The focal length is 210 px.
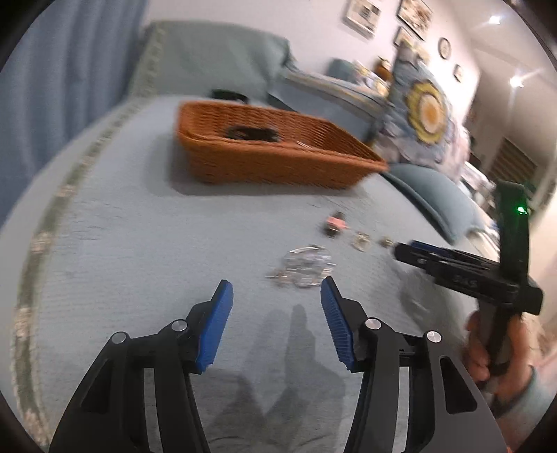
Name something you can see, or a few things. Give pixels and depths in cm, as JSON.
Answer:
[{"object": "crystal brooch", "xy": [303, 267], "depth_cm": 17.4}]

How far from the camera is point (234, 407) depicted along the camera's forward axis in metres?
0.09

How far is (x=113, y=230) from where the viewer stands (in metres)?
0.14

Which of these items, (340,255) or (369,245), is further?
(369,245)

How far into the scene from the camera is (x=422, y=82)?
350 mm

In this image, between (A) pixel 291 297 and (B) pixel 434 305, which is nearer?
(A) pixel 291 297

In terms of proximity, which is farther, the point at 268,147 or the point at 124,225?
the point at 268,147

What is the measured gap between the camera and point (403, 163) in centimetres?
46.8

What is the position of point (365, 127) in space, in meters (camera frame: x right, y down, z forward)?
(0.251, -0.296, 0.527)

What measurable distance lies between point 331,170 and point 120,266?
0.25 metres

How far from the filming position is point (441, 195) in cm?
38.6

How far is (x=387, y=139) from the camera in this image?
448 millimetres

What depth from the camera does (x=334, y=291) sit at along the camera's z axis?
0.335ft

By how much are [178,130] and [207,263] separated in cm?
13.0

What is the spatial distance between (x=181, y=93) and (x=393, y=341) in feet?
3.75

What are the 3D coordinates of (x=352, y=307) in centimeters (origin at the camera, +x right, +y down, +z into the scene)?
(3.4, 3.5, 8.8)

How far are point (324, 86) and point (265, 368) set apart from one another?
2.896 feet

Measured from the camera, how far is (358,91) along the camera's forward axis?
1.902 ft
